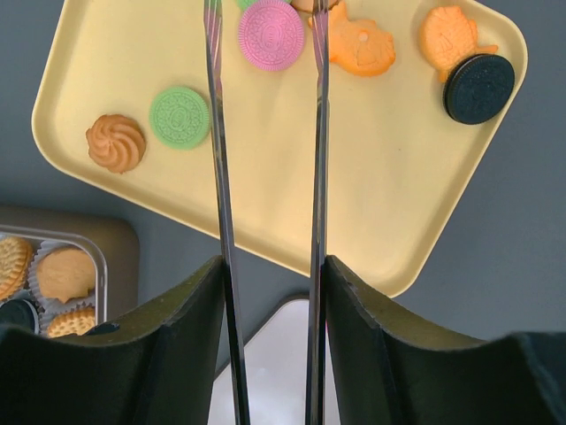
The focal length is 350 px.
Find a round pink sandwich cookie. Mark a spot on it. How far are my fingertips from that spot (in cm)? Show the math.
Where the fingertips would meet: pixel (274, 262), depth: about 14.9 cm
Round pink sandwich cookie: pixel (271, 31), depth: about 22.9 cm
Forward = object depth - fingertip depth = 22.9 - 14.9 = 8.0 cm
Right of the fingertips: about -0.4 cm
Down from the fingertips: about -14.2 cm
Total distance = sqrt(forward^2 + right^2 + down^2) = sqrt(8.0^2 + (-0.4)^2 + (-14.2)^2) = 16.3 cm
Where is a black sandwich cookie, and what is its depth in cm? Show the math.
Location: (478, 88)
Opposite edges: (450, 74), (506, 102)
Apparent span = sqrt((506 - 450)^2 + (102 - 74)^2) = 63 px
Real span: about 4.4 cm
Depth = focal length * real span / apparent span = 350 * 4.4 / 63 = 24.4 cm
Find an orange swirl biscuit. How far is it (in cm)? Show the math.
Location: (115, 137)
Opposite edges: (95, 123), (138, 163)
Apparent span = sqrt((138 - 95)^2 + (163 - 123)^2) = 59 px
Real span: about 4.0 cm
Depth = focal length * real span / apparent span = 350 * 4.0 / 59 = 23.7 cm
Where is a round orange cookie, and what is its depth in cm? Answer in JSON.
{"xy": [77, 322], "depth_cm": 25.7}
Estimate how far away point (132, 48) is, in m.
0.245
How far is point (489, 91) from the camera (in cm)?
23.2
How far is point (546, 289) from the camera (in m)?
0.281
